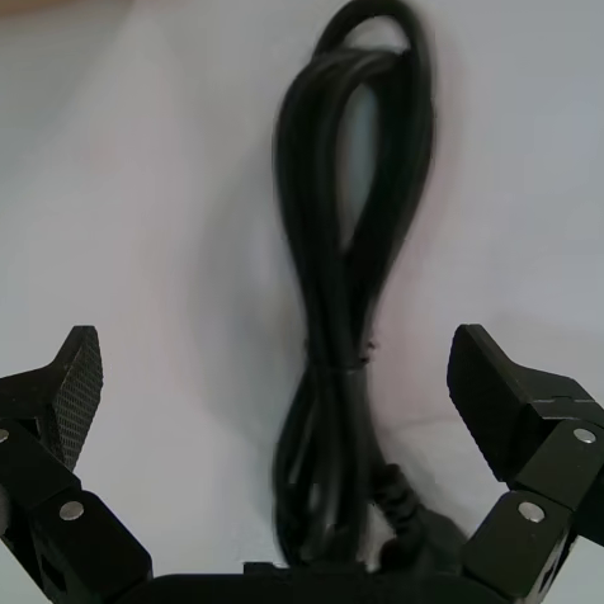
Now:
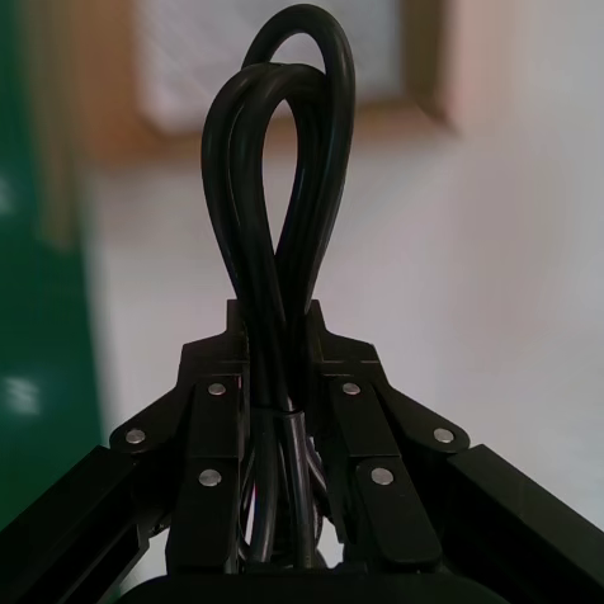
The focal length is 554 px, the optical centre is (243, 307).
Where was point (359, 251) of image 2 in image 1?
[132, 194]
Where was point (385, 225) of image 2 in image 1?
[155, 159]
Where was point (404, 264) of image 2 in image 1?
[182, 205]
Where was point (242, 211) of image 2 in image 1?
moved
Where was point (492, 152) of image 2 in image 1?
[262, 56]
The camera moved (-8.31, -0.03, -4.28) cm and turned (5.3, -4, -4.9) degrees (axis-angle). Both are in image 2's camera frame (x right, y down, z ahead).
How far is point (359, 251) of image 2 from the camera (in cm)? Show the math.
In image 1: (132, 194)
Lens distortion: small
With the camera's turn undone = (132, 194) rotated by (-5.3, 4, 4.9) degrees = (181, 240)
Disparity in x = 181 − 359 = -178 px
Pixels from centre = 181 − 243 = -62 px
Depth = (focal length × move right − pixels from centre × move ahead) / disparity = (554 × (-8.31) − (-62) × (-4.28)) / (-178) = (-4603.74 − 265.36) / (-178) = -4869.1 / (-178) = 27.4 cm
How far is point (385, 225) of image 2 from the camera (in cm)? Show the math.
In image 1: (155, 159)
Lens distortion: small
With the camera's turn undone = (155, 159) rotated by (-5.3, 4, 4.9) degrees = (206, 209)
Disparity in x = 206 − 385 = -179 px
Pixels from centre = 206 − 243 = -37 px
Depth = (focal length × move right − pixels from centre × move ahead) / disparity = (554 × (-8.31) − (-37) × (-4.28)) / (-179) = (-4603.74 − 158.36) / (-179) = -4762.1 / (-179) = 26.6 cm
